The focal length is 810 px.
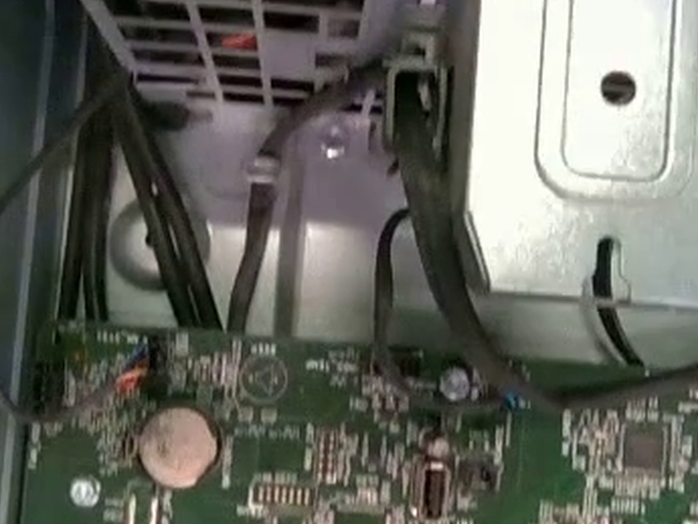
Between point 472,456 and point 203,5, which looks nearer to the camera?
point 203,5

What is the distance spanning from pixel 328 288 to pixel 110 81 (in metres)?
0.08

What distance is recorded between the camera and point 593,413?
0.21 meters

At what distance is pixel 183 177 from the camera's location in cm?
23.3

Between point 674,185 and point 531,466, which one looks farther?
point 531,466

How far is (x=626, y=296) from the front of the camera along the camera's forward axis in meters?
0.14

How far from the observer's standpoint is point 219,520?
0.672ft

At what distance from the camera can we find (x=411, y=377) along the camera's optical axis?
0.695 feet

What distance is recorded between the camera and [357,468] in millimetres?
209

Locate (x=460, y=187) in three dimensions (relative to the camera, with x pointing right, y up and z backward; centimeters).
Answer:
(1.9, 1.3, -14.0)

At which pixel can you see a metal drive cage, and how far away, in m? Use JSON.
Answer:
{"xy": [624, 130], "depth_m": 0.137}

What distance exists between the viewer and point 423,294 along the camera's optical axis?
0.750 ft

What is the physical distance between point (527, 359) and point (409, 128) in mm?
90

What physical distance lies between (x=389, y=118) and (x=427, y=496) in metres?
0.10

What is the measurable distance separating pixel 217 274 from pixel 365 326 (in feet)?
0.15

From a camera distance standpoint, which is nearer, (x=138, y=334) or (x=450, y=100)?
(x=450, y=100)

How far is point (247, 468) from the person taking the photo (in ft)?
0.68

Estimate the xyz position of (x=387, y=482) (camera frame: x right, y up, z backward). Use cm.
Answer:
(1.0, -5.8, -20.9)
